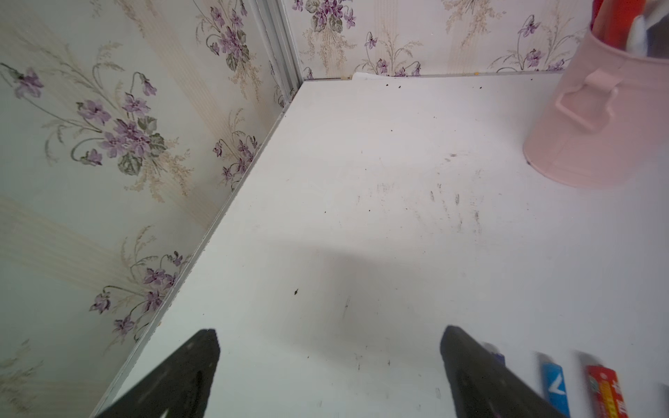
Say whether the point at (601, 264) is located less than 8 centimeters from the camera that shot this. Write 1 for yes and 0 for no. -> 0
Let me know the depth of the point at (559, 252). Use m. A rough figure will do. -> 0.21 meters.
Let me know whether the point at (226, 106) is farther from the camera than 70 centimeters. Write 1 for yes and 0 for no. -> 0
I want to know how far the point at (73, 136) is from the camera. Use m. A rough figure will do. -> 0.22 meters.
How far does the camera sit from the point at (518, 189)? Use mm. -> 249 millimeters.
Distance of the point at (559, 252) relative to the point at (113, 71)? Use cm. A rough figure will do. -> 46 centimeters.
